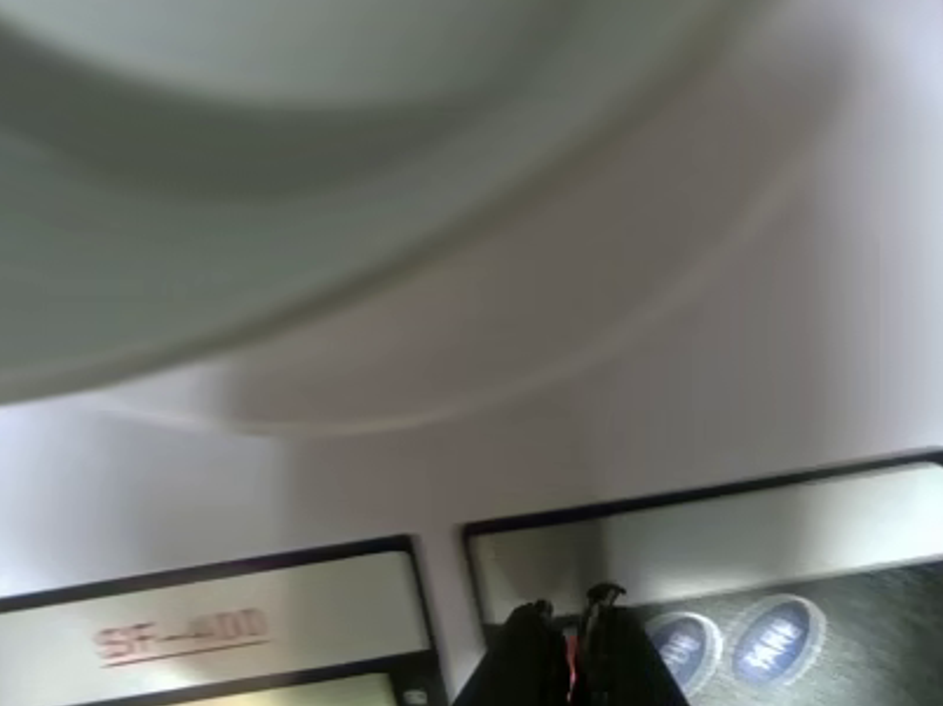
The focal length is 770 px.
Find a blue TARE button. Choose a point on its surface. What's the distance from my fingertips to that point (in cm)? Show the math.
Where the fingertips would meet: at (569, 653), depth: about 9.5 cm
Blue TARE button: at (775, 650), depth: about 10.5 cm
Forward = object depth - fingertip depth = 10.5 - 9.5 = 1.0 cm
Right of the fingertips: about 2.8 cm
Down from the fingertips: about 0.3 cm
Total distance = sqrt(forward^2 + right^2 + down^2) = sqrt(1.0^2 + 2.8^2 + 0.3^2) = 3.0 cm
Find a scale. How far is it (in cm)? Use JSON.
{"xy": [191, 603], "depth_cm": 10.1}
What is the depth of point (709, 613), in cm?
10.3
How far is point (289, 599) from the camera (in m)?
0.102
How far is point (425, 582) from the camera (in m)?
0.102
